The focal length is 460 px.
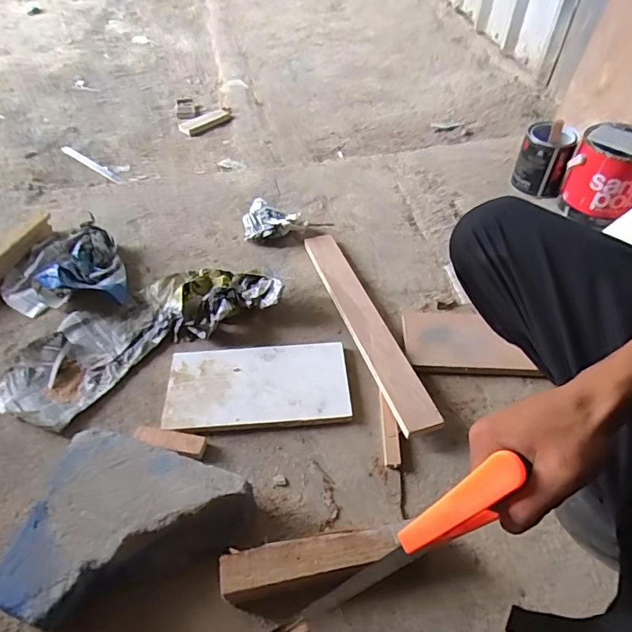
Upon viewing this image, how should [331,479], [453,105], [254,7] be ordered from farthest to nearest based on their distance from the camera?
1. [254,7]
2. [453,105]
3. [331,479]

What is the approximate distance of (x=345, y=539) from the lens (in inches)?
20.82

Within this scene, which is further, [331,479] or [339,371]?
[339,371]

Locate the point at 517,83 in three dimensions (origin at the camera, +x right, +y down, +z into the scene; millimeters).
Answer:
(689, -791, 1570)

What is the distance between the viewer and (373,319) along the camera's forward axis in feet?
2.567

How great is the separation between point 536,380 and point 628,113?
0.750 m

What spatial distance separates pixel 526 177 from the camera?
1.036 m

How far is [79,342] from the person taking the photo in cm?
77.4

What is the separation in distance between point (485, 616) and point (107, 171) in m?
1.211

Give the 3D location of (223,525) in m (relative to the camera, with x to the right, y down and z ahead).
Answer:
(-0.114, 0.259, 0.573)

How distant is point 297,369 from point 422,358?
197 millimetres

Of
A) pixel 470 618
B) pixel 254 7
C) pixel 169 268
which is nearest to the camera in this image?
pixel 470 618

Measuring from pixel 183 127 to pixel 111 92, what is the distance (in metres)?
0.367

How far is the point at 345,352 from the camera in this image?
2.474 feet

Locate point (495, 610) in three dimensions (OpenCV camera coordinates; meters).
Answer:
(0.203, 0.333, 0.516)

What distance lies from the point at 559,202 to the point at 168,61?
1.428m

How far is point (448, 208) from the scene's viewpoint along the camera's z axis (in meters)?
1.026

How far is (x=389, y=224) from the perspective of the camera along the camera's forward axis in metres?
1.000

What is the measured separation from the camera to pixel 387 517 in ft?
1.915

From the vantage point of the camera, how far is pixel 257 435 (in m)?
0.665

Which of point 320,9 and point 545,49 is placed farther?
point 320,9

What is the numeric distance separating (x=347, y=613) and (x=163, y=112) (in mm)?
1397

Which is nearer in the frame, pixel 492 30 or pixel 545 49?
pixel 545 49
